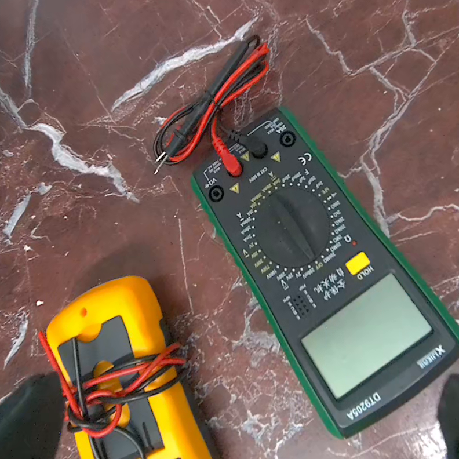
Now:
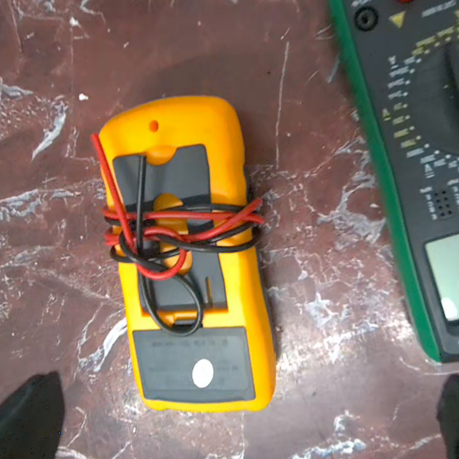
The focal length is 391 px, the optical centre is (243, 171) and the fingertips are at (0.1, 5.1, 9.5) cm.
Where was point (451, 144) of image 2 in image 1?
[293, 261]
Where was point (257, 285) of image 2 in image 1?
[188, 417]
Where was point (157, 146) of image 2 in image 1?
[87, 327]
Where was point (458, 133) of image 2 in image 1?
[295, 251]
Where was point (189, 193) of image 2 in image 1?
[117, 356]
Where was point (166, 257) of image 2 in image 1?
[109, 416]
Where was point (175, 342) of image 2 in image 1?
out of view
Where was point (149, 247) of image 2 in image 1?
[95, 411]
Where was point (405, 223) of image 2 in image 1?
[281, 328]
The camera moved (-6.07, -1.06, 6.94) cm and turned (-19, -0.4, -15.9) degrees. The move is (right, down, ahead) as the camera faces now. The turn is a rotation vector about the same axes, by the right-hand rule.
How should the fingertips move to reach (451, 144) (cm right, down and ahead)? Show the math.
In image 1: (293, 261)
Lens distortion: small
Without the rotation = (293, 261) rotated by (19, 0.4, 15.9) degrees = (286, 142)
Parallax in x = 286 − 451 = -165 px
Pixels from centre = 286 − 243 = 43 px
Depth = (focal length × move right − pixels from centre × move ahead) / parallax = (391 × (-6.07) − 43 × 6.94) / (-165) = (-2373.37 − 298.42) / (-165) = -2671.79 / (-165) = 16.2 cm
Right of the camera = (x − centre x) × depth / focal length = (451 − 243) × 16.2 / 391 = 8.6 cm
Down from the camera = (y − centre y) × depth / focal length = (144 − 171) × 16.2 / 391 = -1.1 cm
Offset = (right, down, depth) − fingertips = (8.6, -1.1, 16.2) − (0.1, 5.1, 9.5) = (8.5, -6.2, 6.7) cm
Between the fingers? no
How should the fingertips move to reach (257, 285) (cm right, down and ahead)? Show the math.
In image 1: (188, 417)
Lens distortion: small
Without the rotation = (188, 417) rotated by (19, 0.4, 15.9) degrees = (157, 244)
Parallax in x = 157 − 257 = -100 px
Pixels from centre = 157 − 243 = -86 px
Depth = (focal length × move right − pixels from centre × move ahead) / parallax = (391 × (-6.07) − (-86) × 6.94) / (-100) = (-2373.37 − (-596.84)) / (-100) = -1776.53 / (-100) = 17.8 cm
Right of the camera ≈ 0.6 cm
Down from the camera ≈ 4.8 cm
Offset = (right, down, depth) − fingertips = (0.6, 4.8, 17.8) − (0.1, 5.1, 9.5) = (0.5, -0.3, 8.3) cm
Between the fingers? no
